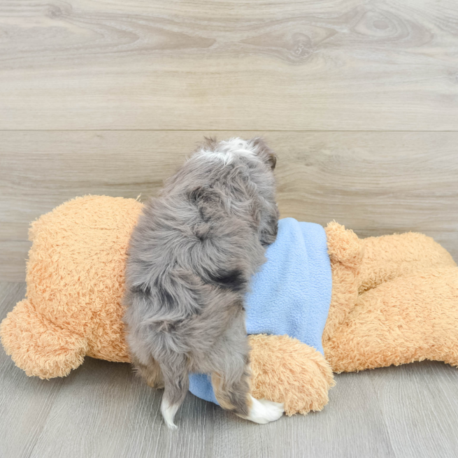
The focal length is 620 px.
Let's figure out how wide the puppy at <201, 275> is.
4.3 inches.

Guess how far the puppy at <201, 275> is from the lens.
21.8 inches.

